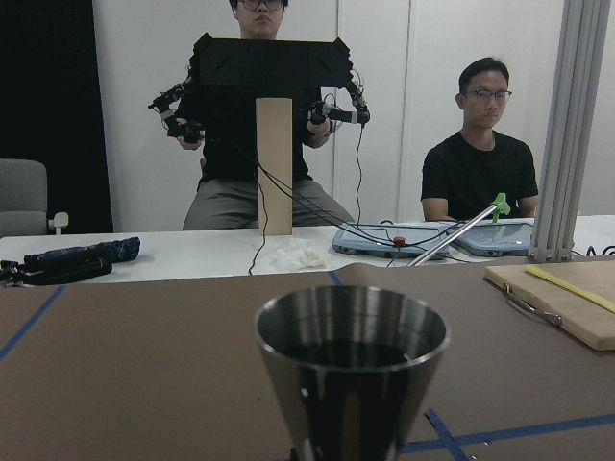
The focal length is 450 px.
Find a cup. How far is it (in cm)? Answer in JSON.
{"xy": [353, 352], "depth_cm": 14.5}
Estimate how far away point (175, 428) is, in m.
0.366
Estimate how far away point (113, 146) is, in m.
2.330
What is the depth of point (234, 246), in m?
1.208
